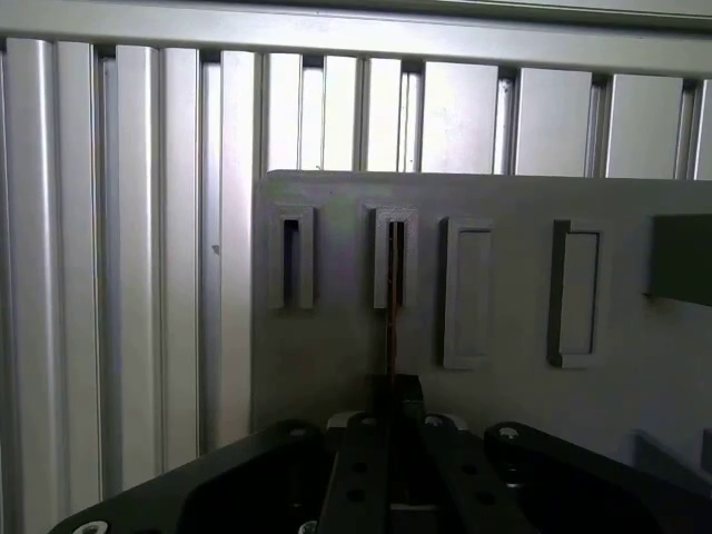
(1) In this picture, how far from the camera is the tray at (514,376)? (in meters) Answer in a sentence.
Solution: The tray at (514,376) sits 0.180 m from the camera.
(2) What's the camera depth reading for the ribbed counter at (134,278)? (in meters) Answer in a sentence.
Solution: Relative to the camera, the ribbed counter at (134,278) sits at a depth of 0.175 m.
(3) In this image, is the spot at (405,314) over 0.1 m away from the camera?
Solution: Yes
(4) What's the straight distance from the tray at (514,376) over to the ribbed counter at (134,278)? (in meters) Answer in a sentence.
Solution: Between the tray at (514,376) and the ribbed counter at (134,278), the distance is 0.159 m.
